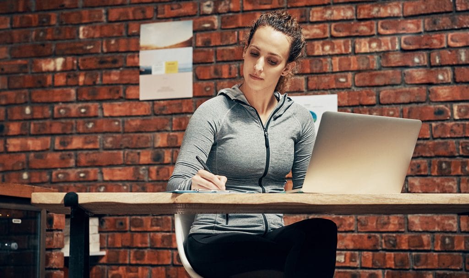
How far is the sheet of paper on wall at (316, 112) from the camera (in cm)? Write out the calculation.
Edges: (290, 97), (337, 97)
Actual size ≈ 24.2 cm
Apparent size = 337 − 290 = 47 px
Focal length ≈ 530 px
Depth = focal length × actual size / apparent size = 530 × 24.2 / 47 = 272.9 cm
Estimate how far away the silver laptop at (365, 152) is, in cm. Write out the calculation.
Edges: (293, 190), (421, 121)
Actual size ≈ 33.7 cm
Apparent size = √((421 − 293)² + (190 − 121)²) = 145 px
Depth = focal length × actual size / apparent size = 530 × 33.7 / 145 = 123.2 cm
